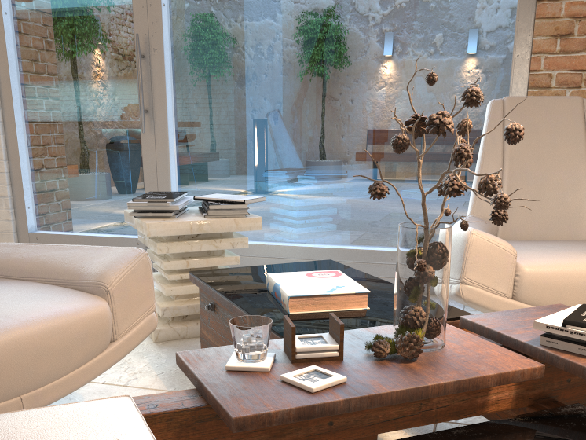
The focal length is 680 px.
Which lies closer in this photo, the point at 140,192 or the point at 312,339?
the point at 312,339

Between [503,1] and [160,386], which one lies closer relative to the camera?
[160,386]

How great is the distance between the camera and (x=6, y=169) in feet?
14.2

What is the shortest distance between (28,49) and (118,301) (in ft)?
9.44

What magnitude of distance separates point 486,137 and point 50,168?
2.65 m

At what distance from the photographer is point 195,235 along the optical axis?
2958 mm

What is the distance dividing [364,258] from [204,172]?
3.46 ft

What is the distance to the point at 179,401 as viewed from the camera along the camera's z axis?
130 cm

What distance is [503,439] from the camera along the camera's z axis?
122 centimetres

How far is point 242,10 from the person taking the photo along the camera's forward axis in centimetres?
387

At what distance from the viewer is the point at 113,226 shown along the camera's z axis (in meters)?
4.27

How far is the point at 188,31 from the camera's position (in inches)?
156

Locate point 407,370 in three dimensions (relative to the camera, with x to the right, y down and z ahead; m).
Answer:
(0.24, 0.31, 1.39)

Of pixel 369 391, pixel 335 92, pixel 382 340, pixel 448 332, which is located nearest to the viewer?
pixel 369 391

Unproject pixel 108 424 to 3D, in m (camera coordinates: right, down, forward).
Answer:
(-0.29, 0.32, 1.05)

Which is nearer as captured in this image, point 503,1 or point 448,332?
point 448,332

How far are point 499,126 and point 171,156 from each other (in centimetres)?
187

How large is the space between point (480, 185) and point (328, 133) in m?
2.60

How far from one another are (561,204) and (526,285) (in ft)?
2.61

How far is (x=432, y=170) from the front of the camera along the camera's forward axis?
3.68 meters

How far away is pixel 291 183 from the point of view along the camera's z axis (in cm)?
391

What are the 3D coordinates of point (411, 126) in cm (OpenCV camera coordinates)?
(23, -17, 137)

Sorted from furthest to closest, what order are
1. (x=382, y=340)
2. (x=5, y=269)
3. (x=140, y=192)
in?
(x=140, y=192), (x=5, y=269), (x=382, y=340)
